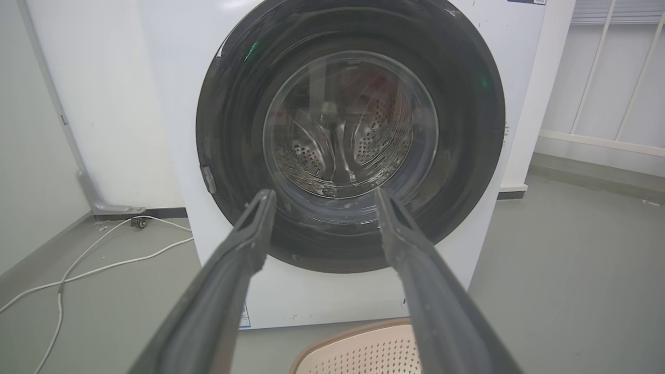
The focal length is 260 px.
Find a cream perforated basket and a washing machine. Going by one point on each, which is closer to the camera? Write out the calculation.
Cream perforated basket: pixel (372, 349), depth ≈ 50.9 cm
Washing machine: pixel (335, 97), depth ≈ 44.1 cm
Depths: 44.1 < 50.9
Closer: washing machine
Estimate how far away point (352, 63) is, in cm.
39.7
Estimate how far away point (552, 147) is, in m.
1.55
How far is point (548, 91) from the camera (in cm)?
103.3
